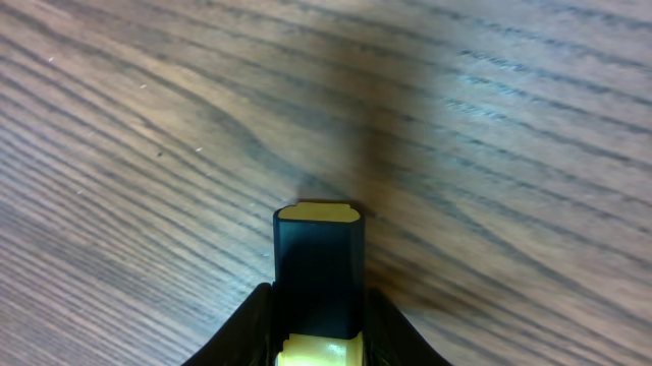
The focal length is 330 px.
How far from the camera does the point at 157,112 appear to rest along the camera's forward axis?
0.102 m

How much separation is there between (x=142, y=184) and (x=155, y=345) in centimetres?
6.1

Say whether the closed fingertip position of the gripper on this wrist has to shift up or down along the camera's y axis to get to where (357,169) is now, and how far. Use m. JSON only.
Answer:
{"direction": "up", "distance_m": 0.038}

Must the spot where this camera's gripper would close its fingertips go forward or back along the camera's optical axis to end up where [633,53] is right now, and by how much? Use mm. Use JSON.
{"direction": "back", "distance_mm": 17}

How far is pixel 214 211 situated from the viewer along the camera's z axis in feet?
0.345

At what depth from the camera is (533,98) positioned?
83mm

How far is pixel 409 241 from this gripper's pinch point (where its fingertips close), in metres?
0.031

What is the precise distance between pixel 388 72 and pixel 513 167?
0.137ft

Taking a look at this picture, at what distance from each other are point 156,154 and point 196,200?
0.019 meters

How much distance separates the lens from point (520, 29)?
0.081 m

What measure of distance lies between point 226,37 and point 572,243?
0.111 metres

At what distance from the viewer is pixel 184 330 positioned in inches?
4.59

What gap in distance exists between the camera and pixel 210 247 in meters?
0.108

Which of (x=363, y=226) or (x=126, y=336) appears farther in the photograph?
(x=126, y=336)

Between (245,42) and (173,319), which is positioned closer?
(245,42)

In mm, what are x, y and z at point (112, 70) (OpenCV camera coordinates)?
(-65, -34, 101)

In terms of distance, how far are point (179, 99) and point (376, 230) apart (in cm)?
7.1

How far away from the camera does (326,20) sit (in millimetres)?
88

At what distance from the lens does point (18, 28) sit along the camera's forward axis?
4.10 inches

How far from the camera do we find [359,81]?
9.0 centimetres

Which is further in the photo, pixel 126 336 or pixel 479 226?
pixel 126 336

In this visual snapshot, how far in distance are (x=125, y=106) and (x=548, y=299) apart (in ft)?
0.454

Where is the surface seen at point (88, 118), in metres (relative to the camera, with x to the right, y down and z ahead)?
(-0.076, -0.020, 0.106)

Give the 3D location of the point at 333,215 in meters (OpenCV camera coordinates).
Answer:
(0.003, 0.009, 0.087)

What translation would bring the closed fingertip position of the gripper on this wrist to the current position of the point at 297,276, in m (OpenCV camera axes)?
(-0.006, -0.011, -0.011)
